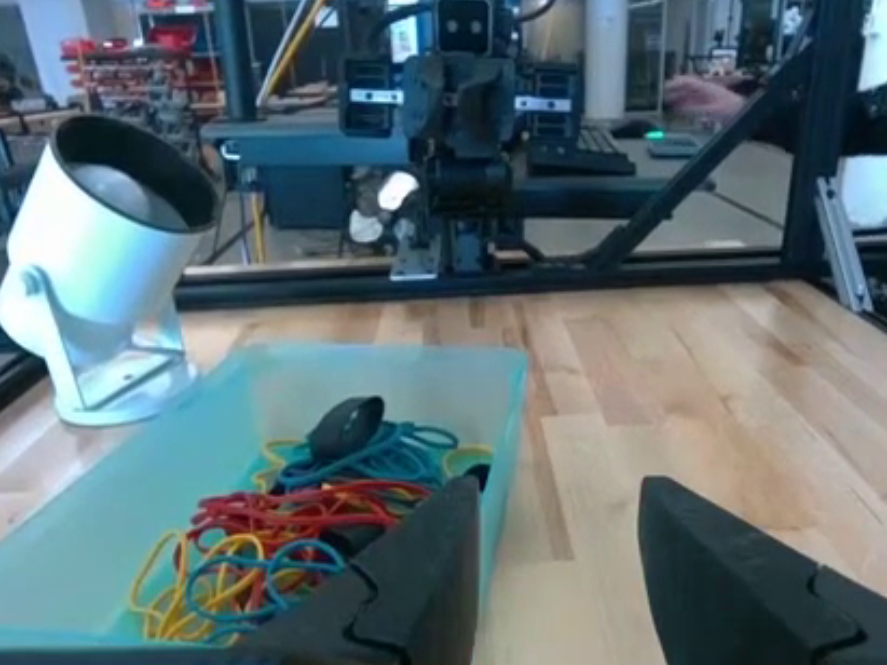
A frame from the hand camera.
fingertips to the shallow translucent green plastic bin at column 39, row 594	left by 192 millimetres; down by 116 millimetres; forward by 132 millimetres
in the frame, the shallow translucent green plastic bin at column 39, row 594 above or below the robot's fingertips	below
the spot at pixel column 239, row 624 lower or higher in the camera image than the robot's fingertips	lower
